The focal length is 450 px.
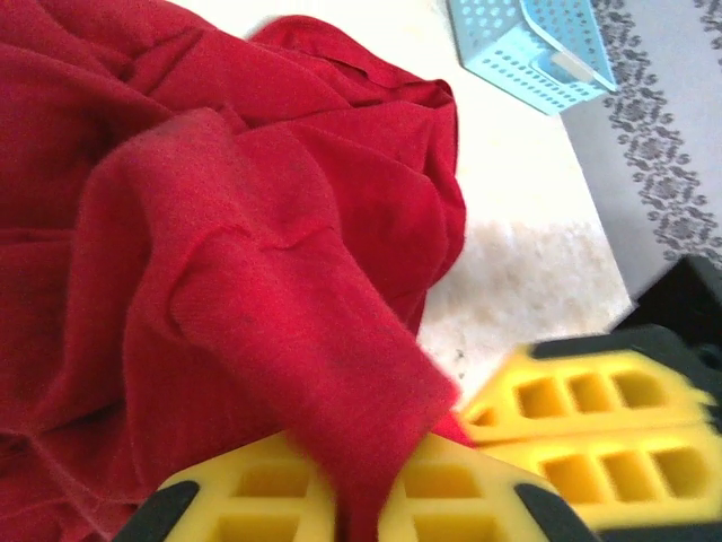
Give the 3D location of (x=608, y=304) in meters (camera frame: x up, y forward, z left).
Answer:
(-0.037, 0.552, -0.320)

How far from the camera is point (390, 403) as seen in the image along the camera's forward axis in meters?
0.074

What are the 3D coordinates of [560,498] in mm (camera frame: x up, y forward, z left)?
(-31, 61, -29)

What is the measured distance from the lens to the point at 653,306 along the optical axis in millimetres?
141

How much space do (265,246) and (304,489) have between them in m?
0.050

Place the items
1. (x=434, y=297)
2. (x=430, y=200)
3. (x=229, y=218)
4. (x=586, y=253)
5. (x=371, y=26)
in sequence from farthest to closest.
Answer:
(x=586, y=253), (x=371, y=26), (x=434, y=297), (x=430, y=200), (x=229, y=218)

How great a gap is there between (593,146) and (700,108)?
132 mm

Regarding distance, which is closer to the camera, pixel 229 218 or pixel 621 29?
pixel 229 218

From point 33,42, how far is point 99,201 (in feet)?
0.374

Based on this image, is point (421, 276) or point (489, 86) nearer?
point (421, 276)

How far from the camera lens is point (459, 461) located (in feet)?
0.235

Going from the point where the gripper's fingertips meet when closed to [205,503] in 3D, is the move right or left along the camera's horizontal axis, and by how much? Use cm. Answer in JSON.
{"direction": "left", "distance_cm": 2.1}

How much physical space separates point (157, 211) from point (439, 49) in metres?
0.462

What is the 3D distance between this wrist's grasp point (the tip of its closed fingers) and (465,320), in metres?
0.291

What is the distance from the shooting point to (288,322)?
0.081 meters

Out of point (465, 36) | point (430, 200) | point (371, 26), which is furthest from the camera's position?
point (465, 36)

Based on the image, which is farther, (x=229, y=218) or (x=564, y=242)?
(x=564, y=242)

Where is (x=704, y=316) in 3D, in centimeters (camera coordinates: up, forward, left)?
(-1.2, 12.6, -10.0)

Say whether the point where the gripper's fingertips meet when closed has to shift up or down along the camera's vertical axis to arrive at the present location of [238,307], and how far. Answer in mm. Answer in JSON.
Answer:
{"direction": "up", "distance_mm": 28}

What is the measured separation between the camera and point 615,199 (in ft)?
2.160

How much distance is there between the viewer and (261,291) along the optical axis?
8.2cm

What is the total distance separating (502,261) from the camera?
430 mm

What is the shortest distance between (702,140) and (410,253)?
1.734ft

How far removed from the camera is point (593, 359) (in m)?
0.114

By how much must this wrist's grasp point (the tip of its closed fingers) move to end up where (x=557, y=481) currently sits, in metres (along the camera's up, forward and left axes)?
(-0.014, 0.009, -0.047)

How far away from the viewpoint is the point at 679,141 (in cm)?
58.9

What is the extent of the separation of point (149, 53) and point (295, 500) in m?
0.224
